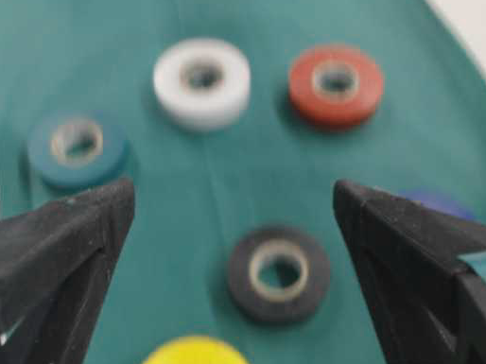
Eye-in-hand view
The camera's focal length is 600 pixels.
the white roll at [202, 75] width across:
7.4 centimeters
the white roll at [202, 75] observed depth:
48.7 centimeters
